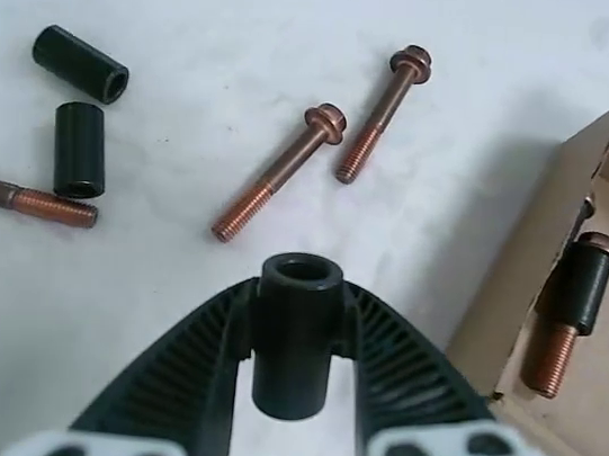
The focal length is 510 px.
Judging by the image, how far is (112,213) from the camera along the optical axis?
0.207 m

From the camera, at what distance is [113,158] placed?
213 mm

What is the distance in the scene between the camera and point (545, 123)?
0.262m

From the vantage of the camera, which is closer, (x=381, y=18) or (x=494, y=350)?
(x=494, y=350)

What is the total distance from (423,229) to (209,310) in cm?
14.0

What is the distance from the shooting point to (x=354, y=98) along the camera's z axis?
0.798 feet

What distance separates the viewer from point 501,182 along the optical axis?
246mm

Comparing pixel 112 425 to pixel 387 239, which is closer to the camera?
pixel 112 425

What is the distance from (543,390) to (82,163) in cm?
20.3

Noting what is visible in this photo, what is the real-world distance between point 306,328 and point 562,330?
14.5 cm

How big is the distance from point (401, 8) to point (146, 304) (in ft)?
0.640

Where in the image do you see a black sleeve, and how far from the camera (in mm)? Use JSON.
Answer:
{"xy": [298, 340], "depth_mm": 119}

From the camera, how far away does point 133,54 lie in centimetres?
22.7

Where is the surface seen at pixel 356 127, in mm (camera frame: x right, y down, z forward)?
(25, -48, 239)

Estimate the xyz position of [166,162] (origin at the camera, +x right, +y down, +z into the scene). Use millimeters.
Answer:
(-59, -28, 217)

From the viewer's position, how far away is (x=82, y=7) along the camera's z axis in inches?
8.96

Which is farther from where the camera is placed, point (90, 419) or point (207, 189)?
point (207, 189)

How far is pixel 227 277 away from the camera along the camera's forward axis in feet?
0.683
